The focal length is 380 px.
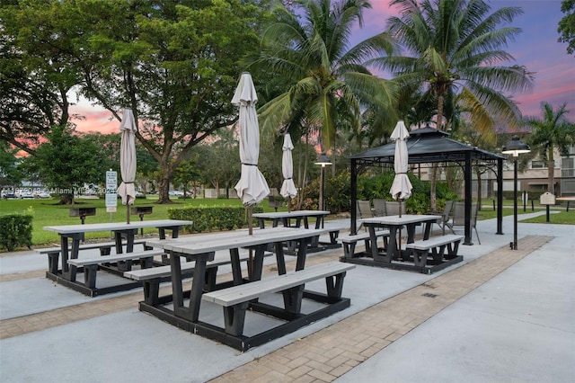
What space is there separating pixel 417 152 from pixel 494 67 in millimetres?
6948

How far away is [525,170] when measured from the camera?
131 ft

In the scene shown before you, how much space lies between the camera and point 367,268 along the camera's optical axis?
23.3 feet

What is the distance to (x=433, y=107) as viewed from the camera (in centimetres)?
1895

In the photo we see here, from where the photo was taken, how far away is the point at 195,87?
23938 mm

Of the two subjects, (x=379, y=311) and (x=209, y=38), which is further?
(x=209, y=38)

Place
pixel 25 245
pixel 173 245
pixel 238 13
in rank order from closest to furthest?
1. pixel 173 245
2. pixel 25 245
3. pixel 238 13

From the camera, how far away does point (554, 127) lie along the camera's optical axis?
31453 millimetres

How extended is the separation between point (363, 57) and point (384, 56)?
1.29m

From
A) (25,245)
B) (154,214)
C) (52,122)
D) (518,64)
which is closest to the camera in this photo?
(25,245)

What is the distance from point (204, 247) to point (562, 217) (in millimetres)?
21304

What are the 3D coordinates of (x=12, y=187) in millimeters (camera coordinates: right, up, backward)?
(-53025, 779, -72250)

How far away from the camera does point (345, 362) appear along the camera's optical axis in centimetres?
315

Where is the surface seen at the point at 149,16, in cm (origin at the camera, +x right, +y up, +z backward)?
(-896, 1135, -2438)

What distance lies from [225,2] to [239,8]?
908mm

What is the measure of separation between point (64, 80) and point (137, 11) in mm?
6340

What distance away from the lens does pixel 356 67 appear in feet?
51.3

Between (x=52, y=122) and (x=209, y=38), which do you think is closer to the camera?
(x=209, y=38)

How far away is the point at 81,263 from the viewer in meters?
5.28

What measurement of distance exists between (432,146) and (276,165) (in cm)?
2725

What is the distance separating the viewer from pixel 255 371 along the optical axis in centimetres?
299

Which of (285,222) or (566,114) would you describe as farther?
(566,114)

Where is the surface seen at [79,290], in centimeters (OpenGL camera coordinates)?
(-300, -143, -541)
